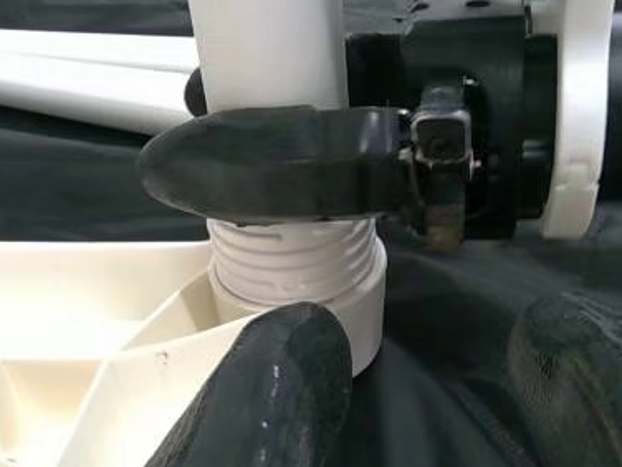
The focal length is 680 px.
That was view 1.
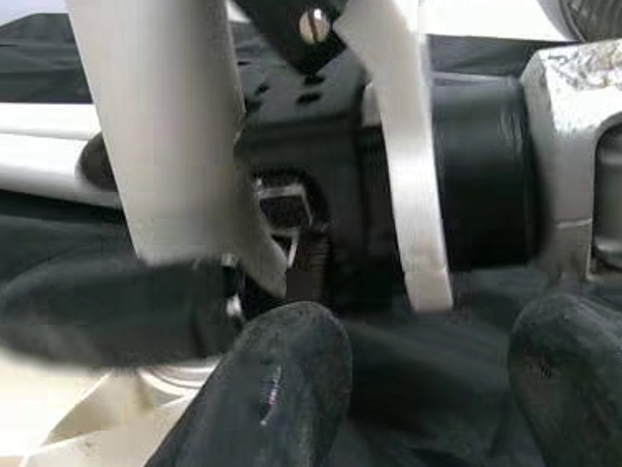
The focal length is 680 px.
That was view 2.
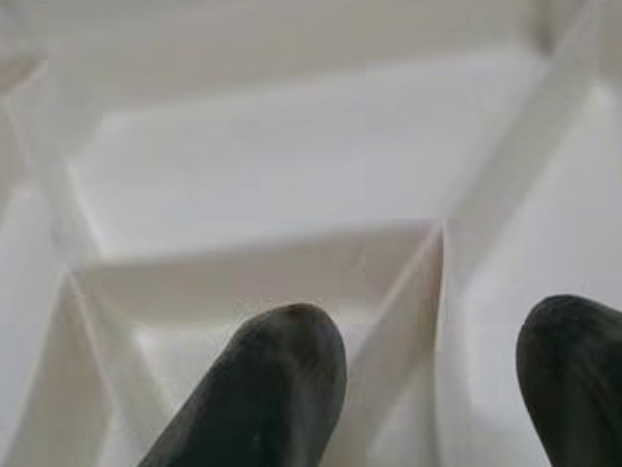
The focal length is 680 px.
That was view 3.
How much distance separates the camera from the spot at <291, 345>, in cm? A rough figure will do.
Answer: 8
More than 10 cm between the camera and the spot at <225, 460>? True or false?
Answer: false
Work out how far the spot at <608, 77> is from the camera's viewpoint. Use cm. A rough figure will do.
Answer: 17
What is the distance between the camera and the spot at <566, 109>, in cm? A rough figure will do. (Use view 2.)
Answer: 14
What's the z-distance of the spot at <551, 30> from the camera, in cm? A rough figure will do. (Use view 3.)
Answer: 18
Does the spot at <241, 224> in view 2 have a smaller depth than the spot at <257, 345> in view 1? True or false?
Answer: false
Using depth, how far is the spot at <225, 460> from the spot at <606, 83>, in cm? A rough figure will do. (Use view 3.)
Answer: 15
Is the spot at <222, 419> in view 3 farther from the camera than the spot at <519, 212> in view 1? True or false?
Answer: false
